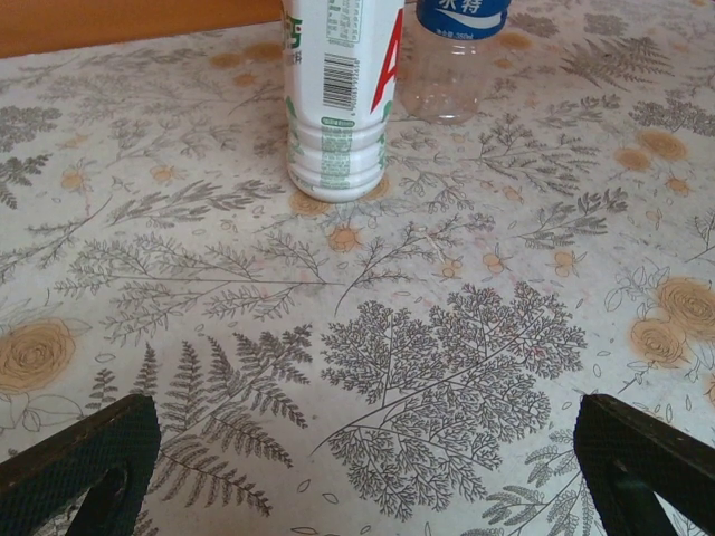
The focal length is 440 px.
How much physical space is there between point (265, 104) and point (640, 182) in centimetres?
30.0

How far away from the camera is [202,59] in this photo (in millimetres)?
398

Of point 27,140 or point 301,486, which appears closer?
point 301,486

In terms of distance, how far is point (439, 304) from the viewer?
0.25 meters

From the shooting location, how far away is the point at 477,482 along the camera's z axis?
18.8 cm

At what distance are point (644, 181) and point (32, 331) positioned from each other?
0.41 metres

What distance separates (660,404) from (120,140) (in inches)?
14.97

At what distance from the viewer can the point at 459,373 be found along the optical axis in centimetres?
22.0

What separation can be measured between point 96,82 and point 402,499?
1.294 ft

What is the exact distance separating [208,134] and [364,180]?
13.4 cm

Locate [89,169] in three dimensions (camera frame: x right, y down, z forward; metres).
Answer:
(-0.185, -0.067, 0.297)

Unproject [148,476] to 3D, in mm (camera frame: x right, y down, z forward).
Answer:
(-45, 45, 92)

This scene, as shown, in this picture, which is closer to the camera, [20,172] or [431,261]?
[431,261]

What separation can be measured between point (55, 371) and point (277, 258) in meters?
0.12

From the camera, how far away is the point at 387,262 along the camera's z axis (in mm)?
262

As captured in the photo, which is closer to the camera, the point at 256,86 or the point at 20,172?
the point at 20,172

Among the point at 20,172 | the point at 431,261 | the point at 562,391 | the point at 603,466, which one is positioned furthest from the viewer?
the point at 20,172

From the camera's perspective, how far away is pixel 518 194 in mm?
308

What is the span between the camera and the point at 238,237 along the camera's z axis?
0.27 metres

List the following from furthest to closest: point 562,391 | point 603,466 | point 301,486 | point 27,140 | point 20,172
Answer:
point 27,140 > point 20,172 > point 562,391 > point 301,486 > point 603,466

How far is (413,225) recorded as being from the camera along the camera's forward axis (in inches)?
11.15

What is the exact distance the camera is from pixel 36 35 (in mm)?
415

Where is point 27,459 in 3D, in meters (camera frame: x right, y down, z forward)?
(-0.051, 0.030, 0.067)
